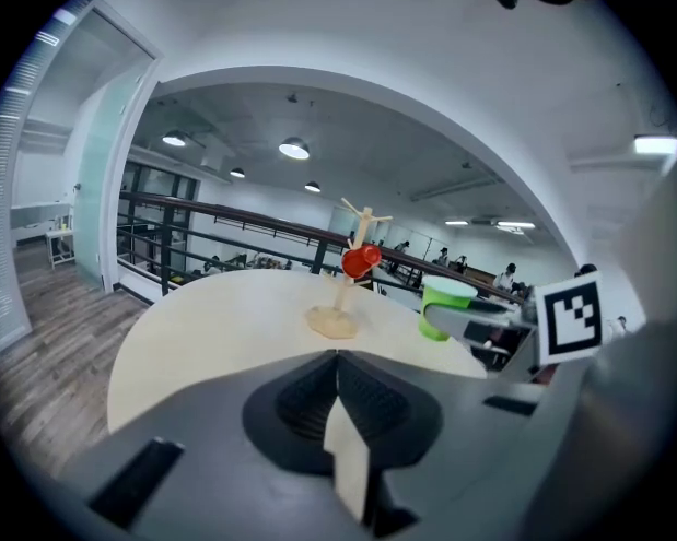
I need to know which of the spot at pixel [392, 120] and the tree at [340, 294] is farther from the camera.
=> The spot at pixel [392, 120]
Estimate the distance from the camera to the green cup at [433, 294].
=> 18.5 cm
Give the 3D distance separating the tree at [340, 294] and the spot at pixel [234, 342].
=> 28.8 cm
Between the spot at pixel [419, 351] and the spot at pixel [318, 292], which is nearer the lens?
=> The spot at pixel [419, 351]
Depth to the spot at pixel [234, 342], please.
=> 29.2 cm
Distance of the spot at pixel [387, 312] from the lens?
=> 67.7 cm
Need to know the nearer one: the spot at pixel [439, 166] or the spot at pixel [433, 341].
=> The spot at pixel [433, 341]
